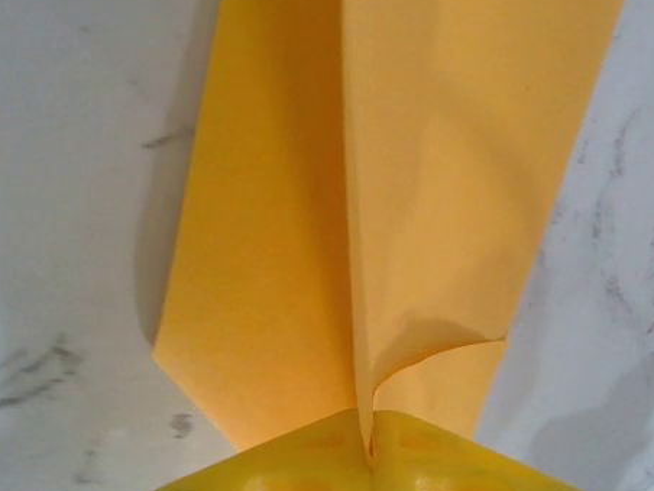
For this image, determine the depth of the spot at pixel x=35, y=396. Measure in metres.
=> 0.080 meters.
Is it the spot at pixel x=256, y=370 or the spot at pixel x=13, y=21 that's farther from the camera?
=> The spot at pixel x=256, y=370.
distance camera the spot at pixel x=304, y=168
Measure in metres.
=> 0.091 meters.
Can you tell how far the spot at pixel x=262, y=168 is from the camera? Measure in metres.
=> 0.087 meters.
What's the range from the camera to the spot at pixel x=113, y=355? Measure in metres.
=> 0.085 meters.
